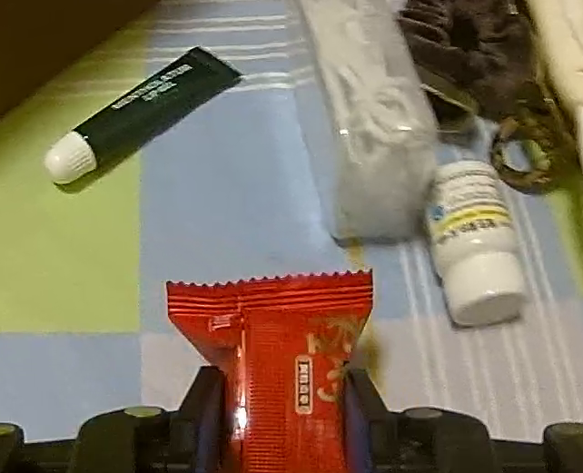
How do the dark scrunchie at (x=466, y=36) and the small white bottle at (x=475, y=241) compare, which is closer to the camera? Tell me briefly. Pretty sure it's the small white bottle.
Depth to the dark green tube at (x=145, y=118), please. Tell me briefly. Approximately 23.5 centimeters.
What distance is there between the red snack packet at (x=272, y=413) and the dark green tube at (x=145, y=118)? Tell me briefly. approx 13.7 centimeters
